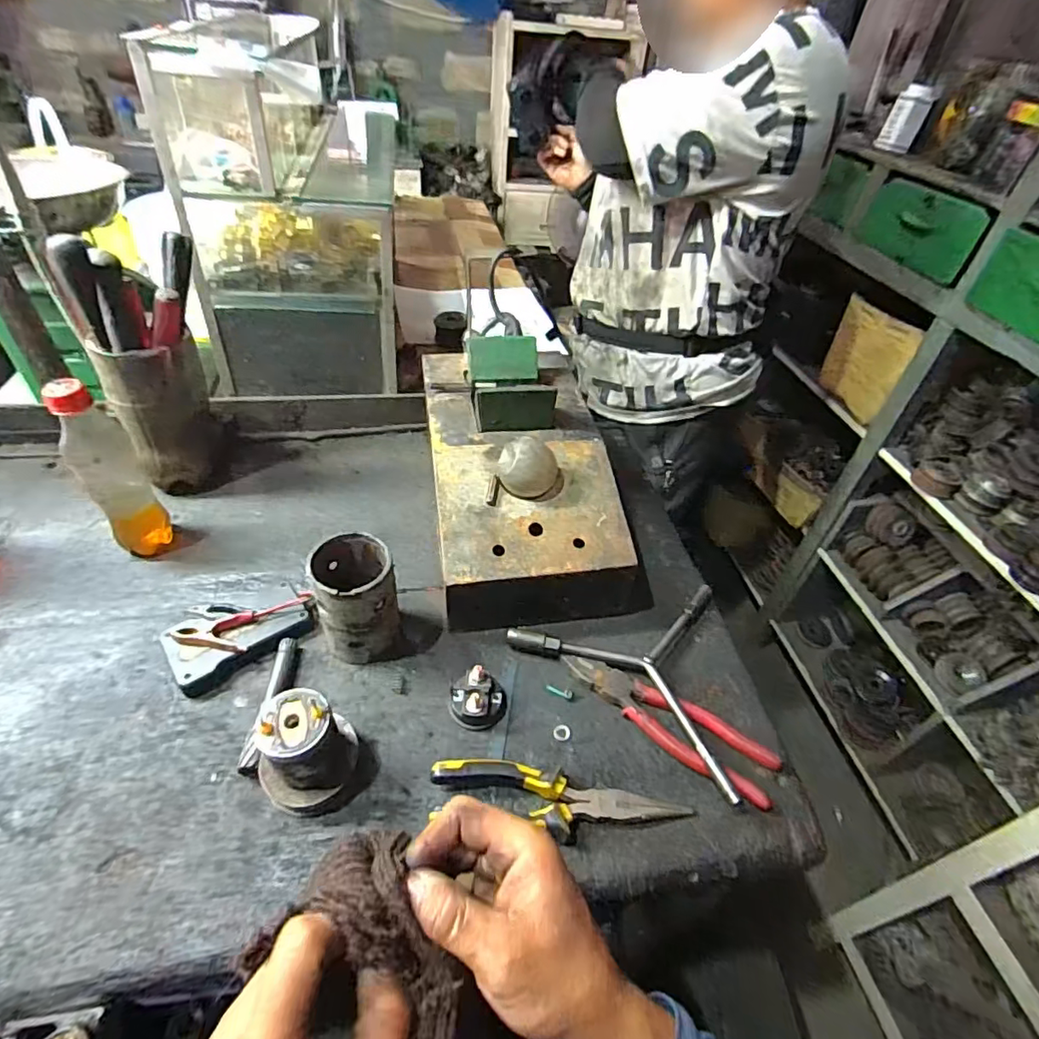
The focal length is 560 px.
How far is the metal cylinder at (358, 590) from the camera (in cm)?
50.3
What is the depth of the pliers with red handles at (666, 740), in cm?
48.8
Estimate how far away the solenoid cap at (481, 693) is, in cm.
48.1
